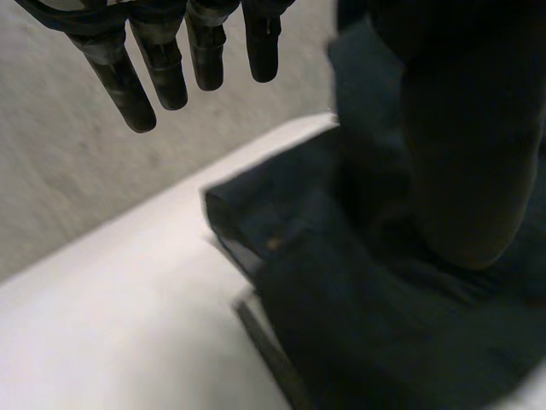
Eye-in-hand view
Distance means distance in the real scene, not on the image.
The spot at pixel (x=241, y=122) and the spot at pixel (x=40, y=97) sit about 44.2 cm from each other.
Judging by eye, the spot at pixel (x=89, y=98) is 62.7 cm from the camera.
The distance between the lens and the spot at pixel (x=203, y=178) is 70.9 cm.
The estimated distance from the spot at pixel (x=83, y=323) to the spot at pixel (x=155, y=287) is 7.6 cm.
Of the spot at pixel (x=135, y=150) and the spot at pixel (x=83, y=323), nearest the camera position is the spot at pixel (x=83, y=323).
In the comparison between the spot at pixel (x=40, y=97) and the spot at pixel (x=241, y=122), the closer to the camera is the spot at pixel (x=40, y=97).
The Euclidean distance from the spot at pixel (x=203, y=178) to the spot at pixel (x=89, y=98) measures 26.0 cm.
